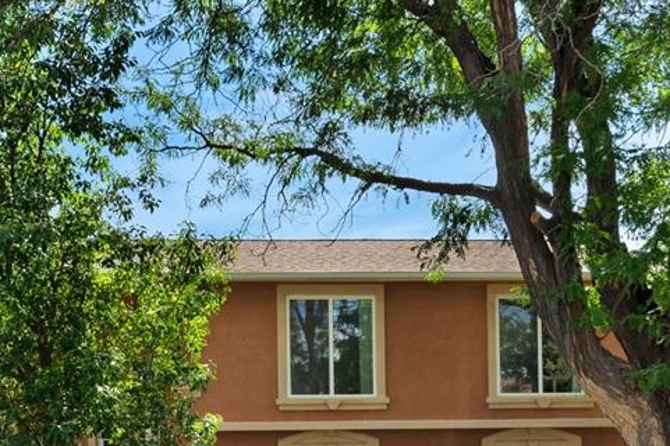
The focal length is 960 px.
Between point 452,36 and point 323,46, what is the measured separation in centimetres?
133

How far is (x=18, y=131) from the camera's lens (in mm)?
9311

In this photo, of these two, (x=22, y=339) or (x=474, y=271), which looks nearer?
(x=22, y=339)

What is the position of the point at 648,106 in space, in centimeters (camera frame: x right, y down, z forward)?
(270, -100, 869)

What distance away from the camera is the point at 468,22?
35.2ft

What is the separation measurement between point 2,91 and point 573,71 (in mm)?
5359

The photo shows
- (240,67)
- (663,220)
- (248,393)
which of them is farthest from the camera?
(248,393)

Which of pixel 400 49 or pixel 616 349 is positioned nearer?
pixel 400 49

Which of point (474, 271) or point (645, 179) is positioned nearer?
point (645, 179)

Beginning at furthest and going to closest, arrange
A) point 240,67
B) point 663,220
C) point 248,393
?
point 248,393 > point 240,67 > point 663,220

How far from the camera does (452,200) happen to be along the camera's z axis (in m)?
10.7

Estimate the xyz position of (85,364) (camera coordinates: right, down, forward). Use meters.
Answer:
(-2.29, 1.30, 8.64)

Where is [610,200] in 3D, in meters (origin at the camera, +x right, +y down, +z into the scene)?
(2.37, -0.19, 8.60)

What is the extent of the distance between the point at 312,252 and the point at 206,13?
382 inches

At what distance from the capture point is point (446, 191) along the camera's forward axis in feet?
33.6

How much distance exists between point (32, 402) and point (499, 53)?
5.46 m

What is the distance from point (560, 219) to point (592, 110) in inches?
44.9

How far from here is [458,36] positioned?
31.6ft

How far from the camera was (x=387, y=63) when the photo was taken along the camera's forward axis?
10.6m

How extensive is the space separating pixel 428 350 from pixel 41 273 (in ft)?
36.4

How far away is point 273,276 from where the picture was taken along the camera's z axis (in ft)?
59.1

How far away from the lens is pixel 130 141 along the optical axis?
998 centimetres

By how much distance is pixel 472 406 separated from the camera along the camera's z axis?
61.5 feet
